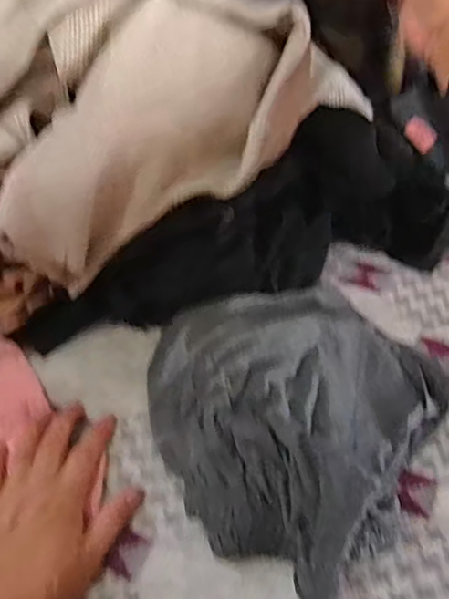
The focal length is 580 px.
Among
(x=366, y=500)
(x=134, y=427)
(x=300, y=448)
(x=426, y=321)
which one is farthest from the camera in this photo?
(x=426, y=321)

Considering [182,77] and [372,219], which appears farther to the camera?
[372,219]

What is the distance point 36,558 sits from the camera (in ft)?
1.372

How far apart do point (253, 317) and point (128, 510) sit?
7.54 inches

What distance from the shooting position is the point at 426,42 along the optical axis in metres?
0.439

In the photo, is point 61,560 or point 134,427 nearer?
point 61,560

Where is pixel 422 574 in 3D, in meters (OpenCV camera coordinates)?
(0.145, 0.202, 0.419)

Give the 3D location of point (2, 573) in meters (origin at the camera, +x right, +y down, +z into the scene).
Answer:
(-0.157, 0.193, 0.419)

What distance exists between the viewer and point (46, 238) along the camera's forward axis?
44.6 centimetres

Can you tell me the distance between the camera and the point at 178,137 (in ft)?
1.608

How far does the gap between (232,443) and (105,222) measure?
8.10 inches

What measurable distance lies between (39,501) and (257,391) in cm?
18.9

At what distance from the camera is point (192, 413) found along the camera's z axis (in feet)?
1.540

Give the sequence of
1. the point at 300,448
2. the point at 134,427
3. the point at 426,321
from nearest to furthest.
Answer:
the point at 300,448 < the point at 134,427 < the point at 426,321

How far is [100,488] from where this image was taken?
0.468 metres

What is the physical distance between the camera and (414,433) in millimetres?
482

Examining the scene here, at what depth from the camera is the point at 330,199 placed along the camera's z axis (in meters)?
0.580

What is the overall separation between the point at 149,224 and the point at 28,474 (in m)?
0.224

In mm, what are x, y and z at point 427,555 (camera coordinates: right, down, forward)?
(152, 191, 426)

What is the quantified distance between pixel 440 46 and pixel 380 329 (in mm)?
247

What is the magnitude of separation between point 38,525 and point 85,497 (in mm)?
38

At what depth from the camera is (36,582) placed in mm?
410

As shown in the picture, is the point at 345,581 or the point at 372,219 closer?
the point at 345,581
